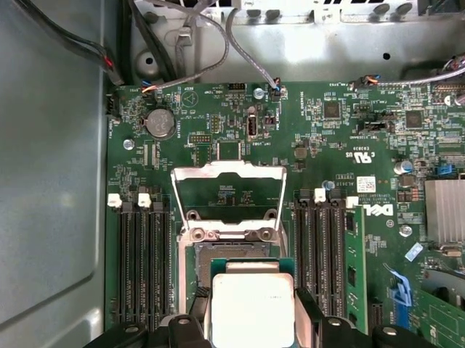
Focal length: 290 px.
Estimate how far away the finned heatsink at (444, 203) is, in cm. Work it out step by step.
True size ~ 4.2 cm
Opposite edges: (444, 179), (446, 242)
Size in the image = sqrt((446 - 444)**2 + (242 - 179)**2) = 63 px
Depth = focal length * true size / size in the image = 290 * 4.2 / 63 = 19.3 cm
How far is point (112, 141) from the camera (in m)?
0.208
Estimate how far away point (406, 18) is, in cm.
22.1
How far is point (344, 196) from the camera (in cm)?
19.6
